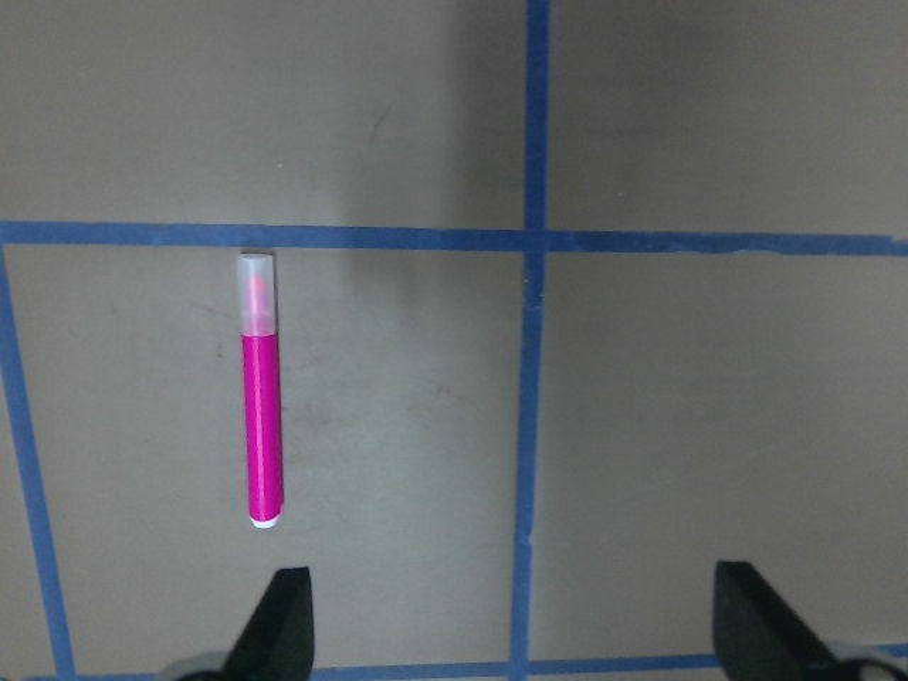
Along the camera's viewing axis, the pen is 29.3 centimetres out.
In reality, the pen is 1.5 centimetres wide.
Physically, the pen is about 13.4 centimetres in length.
